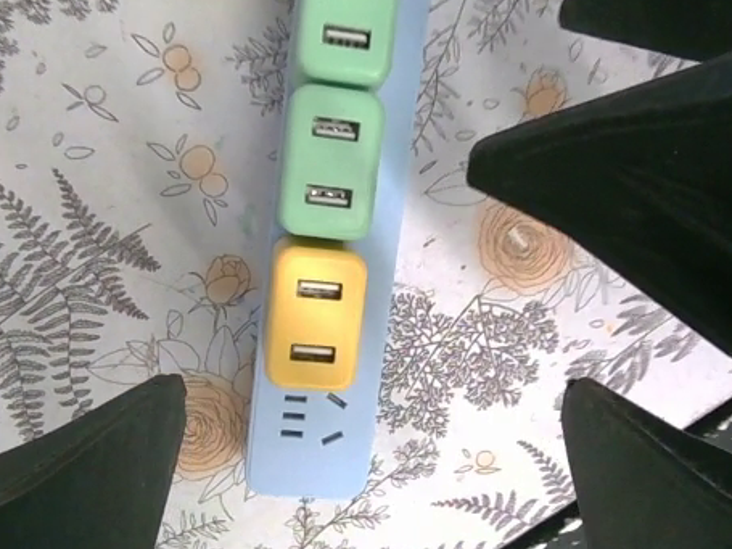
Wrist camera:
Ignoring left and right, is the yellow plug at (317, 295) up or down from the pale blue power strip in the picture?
up
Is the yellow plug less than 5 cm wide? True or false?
True.
